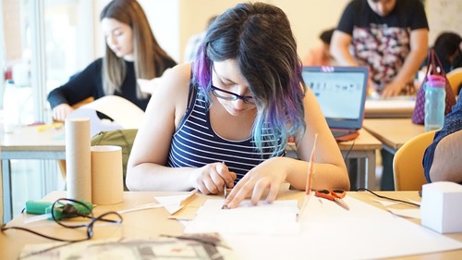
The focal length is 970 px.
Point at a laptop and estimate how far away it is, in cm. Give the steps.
Pixel: (340, 96)
Edge pixels: (328, 67), (356, 137)
Span in the image = sqrt((356 - 328)**2 + (137 - 67)**2) = 75 px
Actual span ~ 29.5 cm
Distance = focal length * actual span / span in the image = 970 * 29.5 / 75 = 381.5 cm
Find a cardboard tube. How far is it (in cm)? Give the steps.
Pixel: (78, 159)
Edge pixels: (77, 118), (79, 199)
Span in the image = sqrt((79 - 77)**2 + (199 - 118)**2) = 81 px
Actual span ~ 18.5 cm
Distance = focal length * actual span / span in the image = 970 * 18.5 / 81 = 221.5 cm
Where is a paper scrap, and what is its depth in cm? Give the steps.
Pixel: (247, 218)
Edge pixels: (182, 222), (296, 216)
Span in the image = sqrt((296 - 182)**2 + (222 - 216)**2) = 114 px
Actual span ~ 25.1 cm
Distance = focal length * actual span / span in the image = 970 * 25.1 / 114 = 213.6 cm
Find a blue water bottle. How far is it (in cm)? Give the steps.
Pixel: (434, 102)
Edge pixels: (433, 130), (436, 75)
Span in the image = sqrt((436 - 433)**2 + (130 - 75)**2) = 55 px
Actual span ~ 21.5 cm
Distance = focal length * actual span / span in the image = 970 * 21.5 / 55 = 379.2 cm
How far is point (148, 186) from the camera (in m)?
2.49
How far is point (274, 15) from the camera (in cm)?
238.9
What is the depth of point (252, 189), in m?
2.25
